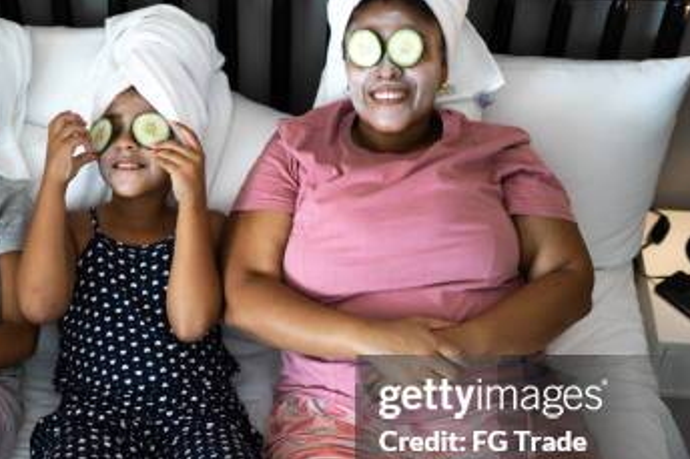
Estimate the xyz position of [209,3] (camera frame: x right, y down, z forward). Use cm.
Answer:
(-28, -47, 195)

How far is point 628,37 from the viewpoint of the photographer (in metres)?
2.03

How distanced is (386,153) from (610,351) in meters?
0.56

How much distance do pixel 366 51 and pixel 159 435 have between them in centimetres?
72

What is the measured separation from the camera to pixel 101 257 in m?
1.61

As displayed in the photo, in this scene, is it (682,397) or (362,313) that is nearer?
(362,313)

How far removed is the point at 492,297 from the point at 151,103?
2.19ft

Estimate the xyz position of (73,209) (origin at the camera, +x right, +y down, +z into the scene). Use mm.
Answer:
(-513, -39, 1734)

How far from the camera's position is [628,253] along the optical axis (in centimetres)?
197

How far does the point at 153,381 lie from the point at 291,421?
241 millimetres

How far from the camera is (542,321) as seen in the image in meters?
1.52

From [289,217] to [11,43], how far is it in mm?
636

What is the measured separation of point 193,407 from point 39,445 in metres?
0.26

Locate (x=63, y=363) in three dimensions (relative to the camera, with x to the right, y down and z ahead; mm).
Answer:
(-494, 236, 1597)

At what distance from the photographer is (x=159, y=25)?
1.68m

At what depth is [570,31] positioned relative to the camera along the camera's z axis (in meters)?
2.03

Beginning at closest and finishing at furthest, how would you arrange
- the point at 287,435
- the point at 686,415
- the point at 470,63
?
the point at 287,435 < the point at 470,63 < the point at 686,415

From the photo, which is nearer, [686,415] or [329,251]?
[329,251]

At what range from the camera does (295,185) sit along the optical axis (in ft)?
5.44

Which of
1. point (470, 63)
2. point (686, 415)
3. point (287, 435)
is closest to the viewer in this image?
point (287, 435)

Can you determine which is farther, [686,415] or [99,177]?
[686,415]

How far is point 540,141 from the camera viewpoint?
1.88 metres

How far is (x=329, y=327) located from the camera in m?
1.49
